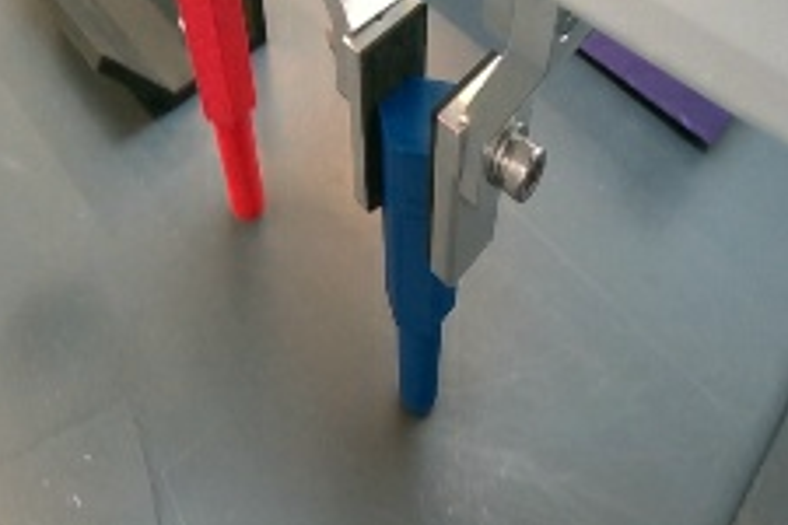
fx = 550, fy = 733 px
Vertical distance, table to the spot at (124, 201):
0.000 metres
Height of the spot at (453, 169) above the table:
0.107 metres
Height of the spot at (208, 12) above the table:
0.082 metres
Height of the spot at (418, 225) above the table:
0.080 metres
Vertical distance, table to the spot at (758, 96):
0.153 metres
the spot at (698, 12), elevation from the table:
0.155 metres
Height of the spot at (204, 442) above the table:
0.000 metres
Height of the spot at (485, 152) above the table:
0.112 metres
